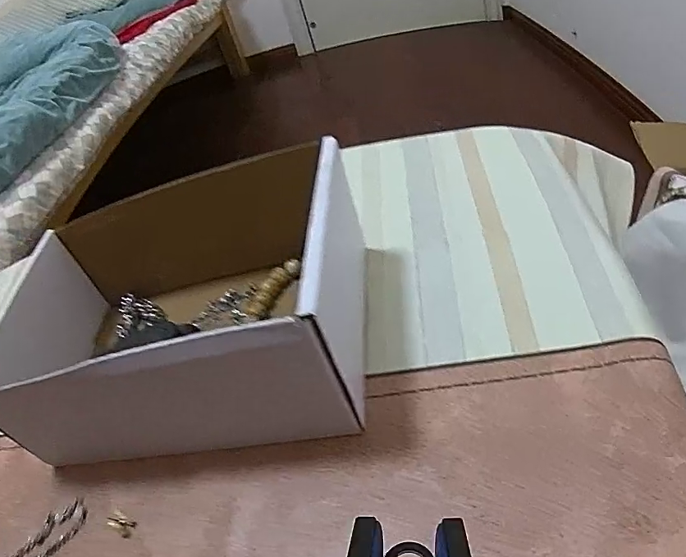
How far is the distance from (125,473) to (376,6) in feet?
7.592

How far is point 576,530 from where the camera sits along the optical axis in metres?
0.145

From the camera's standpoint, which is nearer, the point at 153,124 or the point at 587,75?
the point at 587,75

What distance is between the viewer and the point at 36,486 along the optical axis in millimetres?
227

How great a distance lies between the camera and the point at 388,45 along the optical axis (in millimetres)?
2043

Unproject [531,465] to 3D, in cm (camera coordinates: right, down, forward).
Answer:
(7.0, 6.8, 16.8)

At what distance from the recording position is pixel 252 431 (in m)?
0.198

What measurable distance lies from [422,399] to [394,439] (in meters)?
0.021

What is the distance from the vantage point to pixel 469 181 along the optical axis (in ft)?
1.022

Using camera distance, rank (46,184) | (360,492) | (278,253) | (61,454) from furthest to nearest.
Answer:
(46,184), (278,253), (61,454), (360,492)

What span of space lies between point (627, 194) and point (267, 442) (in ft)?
1.152

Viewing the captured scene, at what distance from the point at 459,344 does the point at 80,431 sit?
0.178 m

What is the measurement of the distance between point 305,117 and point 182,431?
4.998 feet

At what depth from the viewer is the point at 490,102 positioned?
1.405m

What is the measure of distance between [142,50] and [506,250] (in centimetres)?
124.4

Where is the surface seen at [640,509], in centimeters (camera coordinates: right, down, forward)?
(10.5, 7.8, 14.3)

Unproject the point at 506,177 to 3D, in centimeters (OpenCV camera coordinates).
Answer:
(10.1, -6.8, 30.8)

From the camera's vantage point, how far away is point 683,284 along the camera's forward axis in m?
0.551

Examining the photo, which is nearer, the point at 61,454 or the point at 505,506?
the point at 505,506

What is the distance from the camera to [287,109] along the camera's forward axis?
170.6 centimetres

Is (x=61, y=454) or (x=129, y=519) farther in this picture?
(x=61, y=454)

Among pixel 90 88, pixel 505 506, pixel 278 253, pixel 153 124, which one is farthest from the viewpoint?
pixel 153 124

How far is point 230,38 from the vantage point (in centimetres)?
205.1
